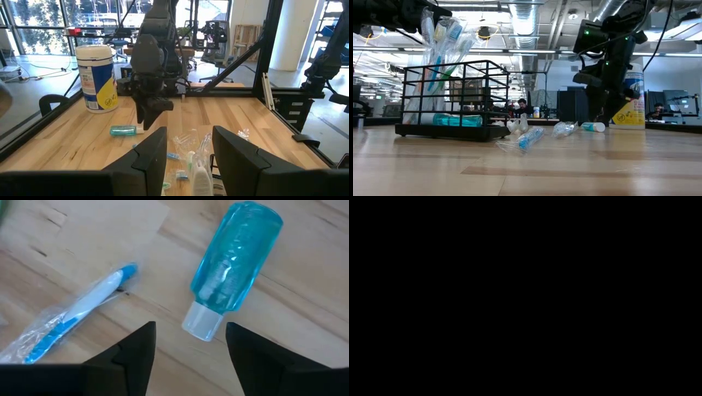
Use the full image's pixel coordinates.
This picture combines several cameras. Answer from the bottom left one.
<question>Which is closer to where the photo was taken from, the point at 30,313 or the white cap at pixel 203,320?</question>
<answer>The white cap at pixel 203,320</answer>
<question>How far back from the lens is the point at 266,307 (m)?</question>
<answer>0.127 m</answer>
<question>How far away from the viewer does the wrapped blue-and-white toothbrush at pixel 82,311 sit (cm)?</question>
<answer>13.5 cm</answer>
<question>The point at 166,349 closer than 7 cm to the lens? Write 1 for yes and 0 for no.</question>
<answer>0</answer>
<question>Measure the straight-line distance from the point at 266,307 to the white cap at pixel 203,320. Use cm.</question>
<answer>5.1 cm</answer>
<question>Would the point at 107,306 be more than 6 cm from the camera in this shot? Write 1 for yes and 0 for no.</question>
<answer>1</answer>
